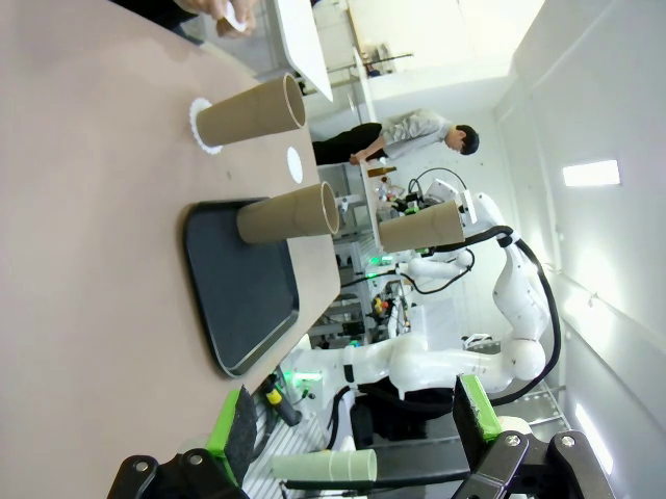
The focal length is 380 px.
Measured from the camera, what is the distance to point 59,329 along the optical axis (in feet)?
0.90

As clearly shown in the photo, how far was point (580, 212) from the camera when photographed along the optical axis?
305.4cm

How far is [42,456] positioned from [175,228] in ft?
1.08

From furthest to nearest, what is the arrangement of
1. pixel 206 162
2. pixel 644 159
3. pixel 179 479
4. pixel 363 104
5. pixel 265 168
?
pixel 363 104
pixel 644 159
pixel 265 168
pixel 206 162
pixel 179 479

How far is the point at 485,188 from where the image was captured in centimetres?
505.8

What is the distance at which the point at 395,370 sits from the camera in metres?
0.97

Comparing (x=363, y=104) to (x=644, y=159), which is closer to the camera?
(x=644, y=159)

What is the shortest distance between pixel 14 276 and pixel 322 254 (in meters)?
0.88

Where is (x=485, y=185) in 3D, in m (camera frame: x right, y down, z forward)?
(2.171, -0.997, 5.046)

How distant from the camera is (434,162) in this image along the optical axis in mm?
5215

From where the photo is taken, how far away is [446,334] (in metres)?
2.46

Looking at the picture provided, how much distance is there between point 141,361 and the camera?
36.8 centimetres

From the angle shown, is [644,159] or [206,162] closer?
[206,162]

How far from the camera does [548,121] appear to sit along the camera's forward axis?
3317mm

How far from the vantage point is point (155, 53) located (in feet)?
1.48

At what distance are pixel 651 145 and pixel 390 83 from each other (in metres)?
2.73

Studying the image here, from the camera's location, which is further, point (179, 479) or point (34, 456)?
point (34, 456)

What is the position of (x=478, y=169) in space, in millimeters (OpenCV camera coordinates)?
(2069, -1220, 5047)

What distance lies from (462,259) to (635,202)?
57.40 inches

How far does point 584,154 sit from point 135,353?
11.714 feet

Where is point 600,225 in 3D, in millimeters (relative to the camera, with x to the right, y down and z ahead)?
(2319, -264, 2702)

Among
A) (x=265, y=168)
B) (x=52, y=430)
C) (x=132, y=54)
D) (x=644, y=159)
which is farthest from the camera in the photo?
(x=644, y=159)

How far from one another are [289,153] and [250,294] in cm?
46.0
